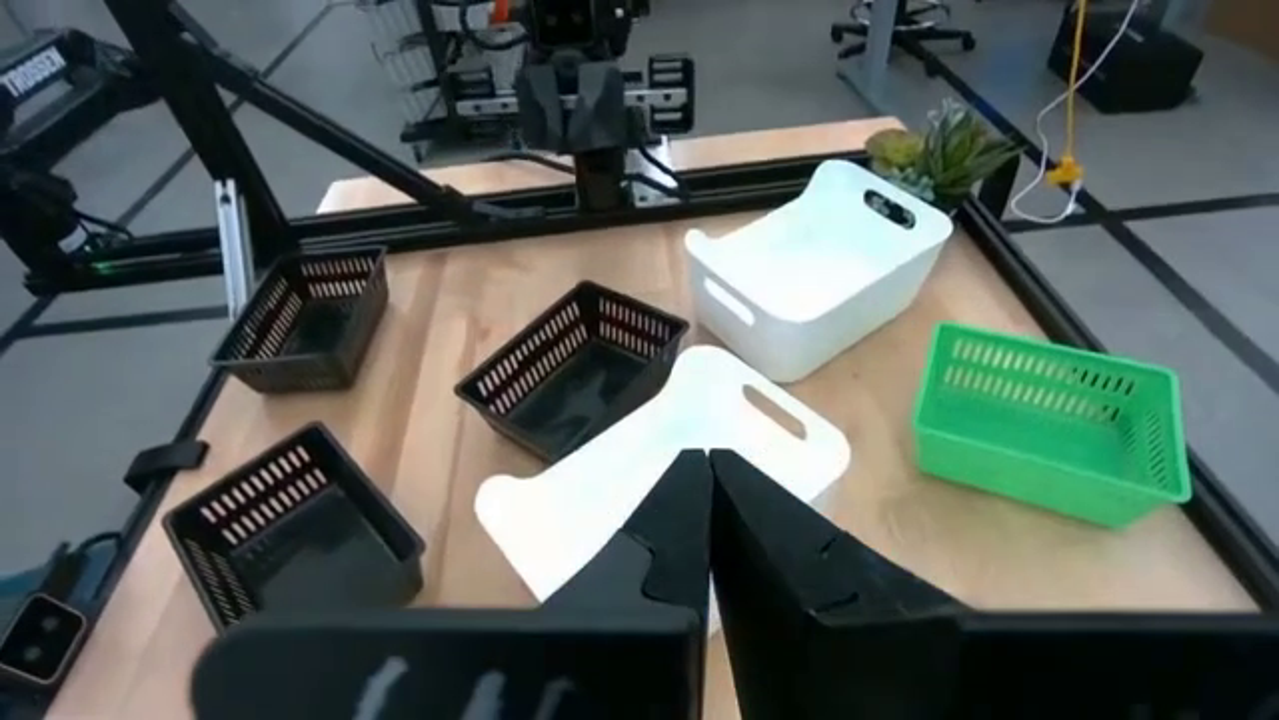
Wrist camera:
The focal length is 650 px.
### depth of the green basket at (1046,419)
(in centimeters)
~46.7 cm

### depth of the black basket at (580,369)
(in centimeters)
~54.9 cm

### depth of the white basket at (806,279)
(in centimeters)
~59.0 cm

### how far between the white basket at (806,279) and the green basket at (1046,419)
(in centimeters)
~22.3 cm

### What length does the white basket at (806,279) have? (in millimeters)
~211 mm

